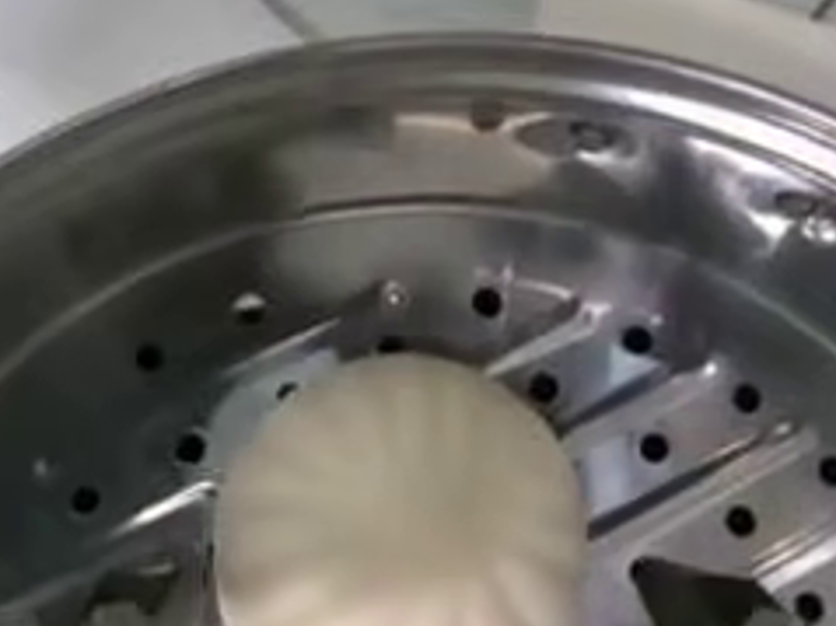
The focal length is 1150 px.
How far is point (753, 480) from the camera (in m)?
0.254
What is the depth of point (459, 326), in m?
0.262
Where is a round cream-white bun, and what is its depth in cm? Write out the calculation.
Pixel: (404, 498)
Edges: (215, 521), (582, 521)
Size in pixels = 582 − 215 = 367 px
Physical size ≈ 7.0 cm
Depth = focal length × physical size ÷ size in pixels = 1150 × 7.0 ÷ 367 = 21.9 cm
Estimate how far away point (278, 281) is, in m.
0.262
